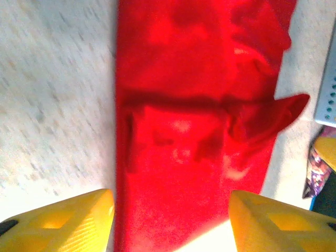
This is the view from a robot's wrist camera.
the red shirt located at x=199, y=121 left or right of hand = right
